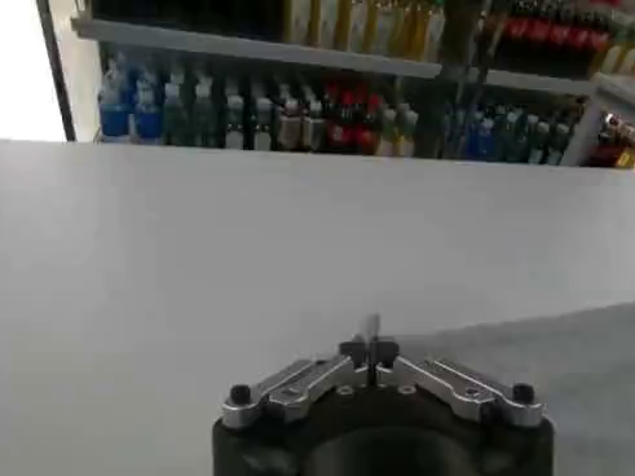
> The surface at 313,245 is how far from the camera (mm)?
Roughly 307 mm.
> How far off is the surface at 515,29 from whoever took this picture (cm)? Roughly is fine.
Roughly 116 cm.
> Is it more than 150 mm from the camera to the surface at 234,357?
Yes.
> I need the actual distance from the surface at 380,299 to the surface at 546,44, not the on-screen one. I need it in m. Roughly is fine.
Roughly 1.28 m.
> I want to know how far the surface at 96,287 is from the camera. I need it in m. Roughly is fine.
Roughly 0.25 m.
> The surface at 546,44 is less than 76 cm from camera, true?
No.
